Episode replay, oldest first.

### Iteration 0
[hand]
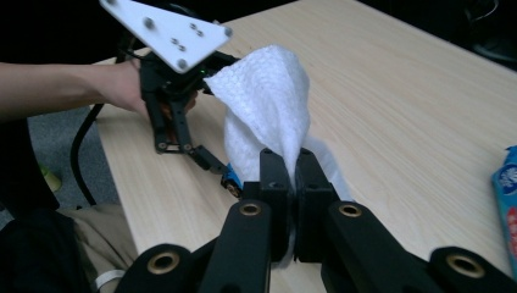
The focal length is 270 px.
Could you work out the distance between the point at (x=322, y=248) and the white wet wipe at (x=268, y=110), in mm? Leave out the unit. 50
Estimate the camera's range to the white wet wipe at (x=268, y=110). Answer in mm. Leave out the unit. 98
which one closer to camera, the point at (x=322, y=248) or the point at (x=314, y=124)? point at (x=322, y=248)
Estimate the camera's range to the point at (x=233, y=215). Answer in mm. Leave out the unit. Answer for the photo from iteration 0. 65

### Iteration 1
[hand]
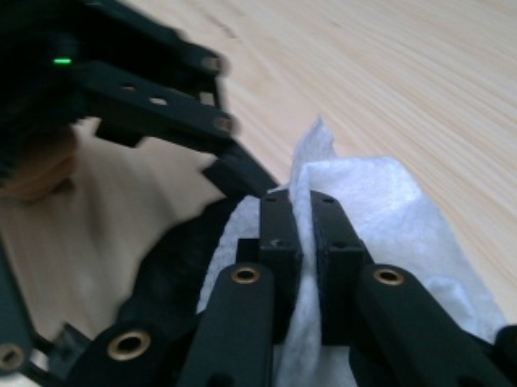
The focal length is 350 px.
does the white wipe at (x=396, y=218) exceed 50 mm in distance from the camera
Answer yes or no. Yes
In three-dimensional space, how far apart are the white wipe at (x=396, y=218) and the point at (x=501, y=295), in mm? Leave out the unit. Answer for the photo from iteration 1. 94

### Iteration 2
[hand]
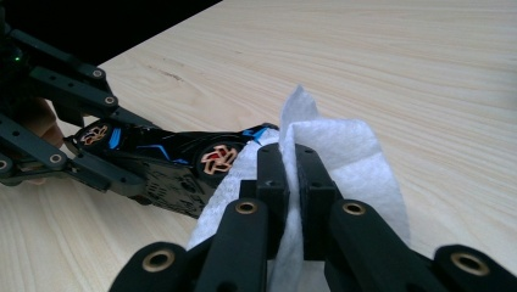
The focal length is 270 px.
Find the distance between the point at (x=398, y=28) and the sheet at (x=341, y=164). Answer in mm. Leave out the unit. 255
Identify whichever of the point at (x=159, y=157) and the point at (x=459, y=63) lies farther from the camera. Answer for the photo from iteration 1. point at (x=459, y=63)
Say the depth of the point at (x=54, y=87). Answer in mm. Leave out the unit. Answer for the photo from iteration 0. 287
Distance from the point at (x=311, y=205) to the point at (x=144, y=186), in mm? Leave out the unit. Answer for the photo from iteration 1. 114
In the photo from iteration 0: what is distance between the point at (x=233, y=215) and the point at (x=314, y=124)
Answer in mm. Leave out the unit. 309
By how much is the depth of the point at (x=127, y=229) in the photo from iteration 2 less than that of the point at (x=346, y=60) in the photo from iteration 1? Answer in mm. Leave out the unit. 66
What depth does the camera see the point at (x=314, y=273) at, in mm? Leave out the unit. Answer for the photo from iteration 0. 237
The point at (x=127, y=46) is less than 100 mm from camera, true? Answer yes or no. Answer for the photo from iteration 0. No
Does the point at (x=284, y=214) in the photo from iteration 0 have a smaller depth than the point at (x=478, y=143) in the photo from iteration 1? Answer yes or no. Yes
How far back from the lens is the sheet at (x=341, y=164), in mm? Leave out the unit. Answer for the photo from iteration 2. 129
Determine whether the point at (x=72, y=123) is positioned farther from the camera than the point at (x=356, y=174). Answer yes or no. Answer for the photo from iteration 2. Yes
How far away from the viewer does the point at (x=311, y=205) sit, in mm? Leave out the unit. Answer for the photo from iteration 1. 84
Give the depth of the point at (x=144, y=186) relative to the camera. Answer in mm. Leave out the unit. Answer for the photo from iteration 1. 174
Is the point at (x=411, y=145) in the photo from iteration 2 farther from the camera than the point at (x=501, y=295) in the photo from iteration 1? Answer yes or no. Yes
